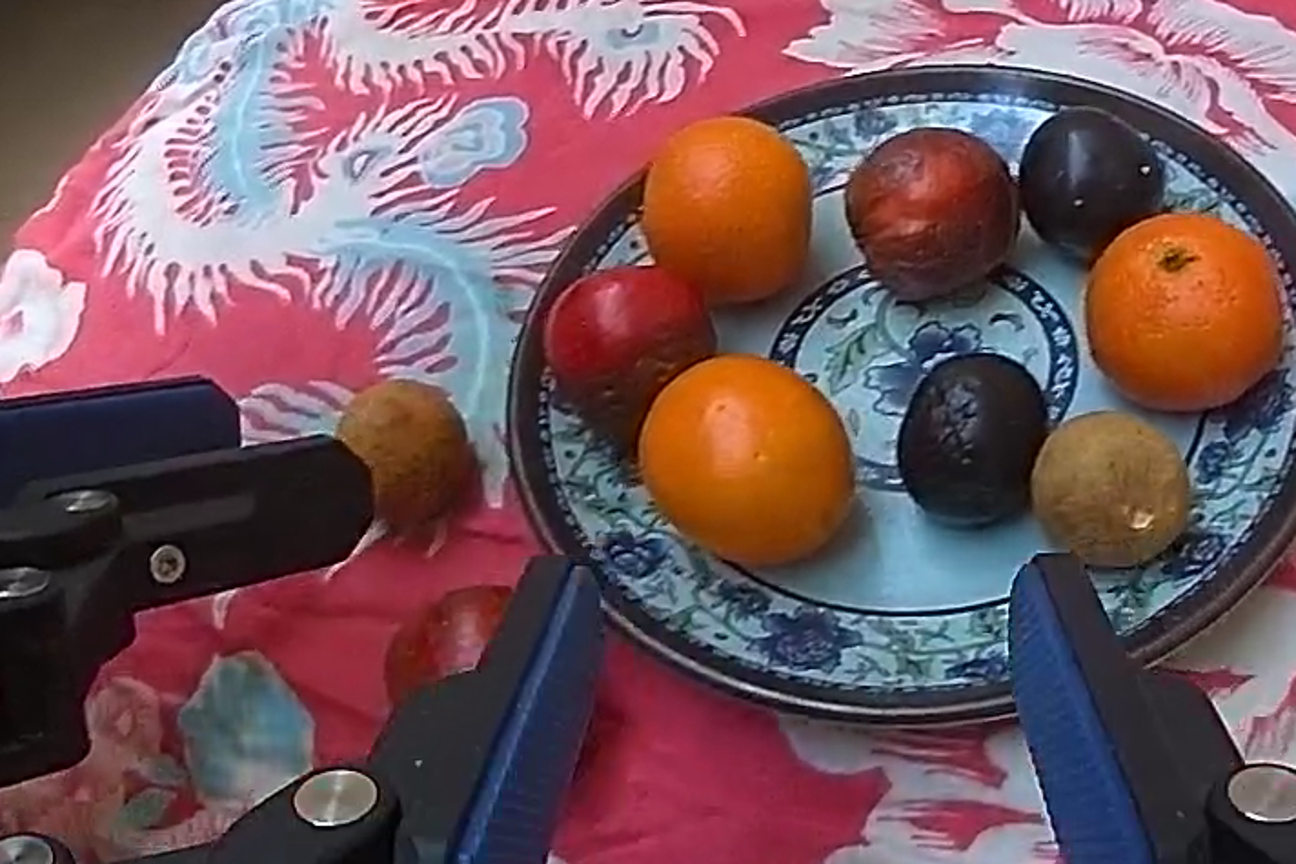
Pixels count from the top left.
Plotting raw top-origin pixel (x, y) centers on a standard y-up chart, which point sits nearer the chart's bottom, the black fruit at (974, 422) or the bruised red fruit at (934, 200)?
A) the bruised red fruit
B) the black fruit
A
Suppose the bruised red fruit at (934, 200) moved straight down the image without any sideways drift. Would it end up in the left half of the frame?
A) yes
B) no
B
Trimming the image from the bottom edge upward, which of the bruised red fruit at (934, 200) or the black fruit at (974, 422) stays visible longer?
A) the black fruit
B) the bruised red fruit
B
If this photo were printed on thin paper and viewed from the back against a light, which side would the blue patterned plate at (883, 628) be on, left or right?
A) right
B) left
B
